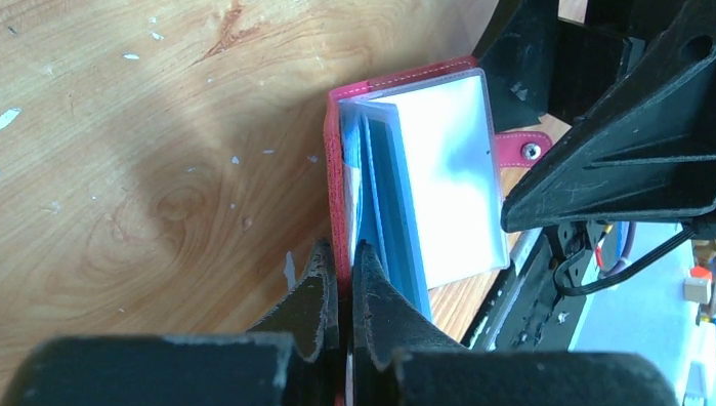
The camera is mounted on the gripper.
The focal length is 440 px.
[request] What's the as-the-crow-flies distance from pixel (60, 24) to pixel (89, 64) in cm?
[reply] 1.2
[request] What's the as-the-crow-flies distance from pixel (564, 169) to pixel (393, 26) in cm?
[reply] 10.9
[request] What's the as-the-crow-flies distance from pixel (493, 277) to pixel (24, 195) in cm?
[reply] 24.8
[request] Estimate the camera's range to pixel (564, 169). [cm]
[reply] 15.5
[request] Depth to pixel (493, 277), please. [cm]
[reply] 28.4
